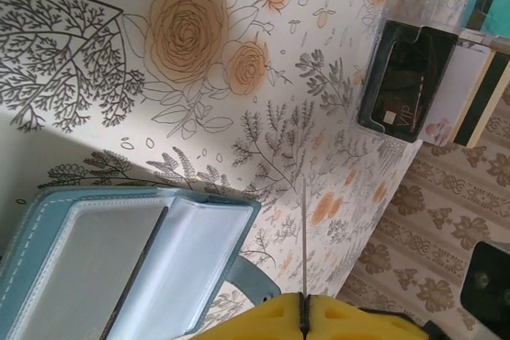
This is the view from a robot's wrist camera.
- Is the dark card near <404, 89> too wide to fit between gripper fingers that open to 0.08 meters? (yes/no)
= No.
- Which side of the image should the dark card near <404, 89> move toward to become horizontally centred?
= left
- Camera directions only: what left/right, up/down and forward/back move takes the dark card near <404, 89> to the whitish card near <452, 98>? Give it in m. Positive means right and up and forward.
= +0.04, -0.01, +0.01
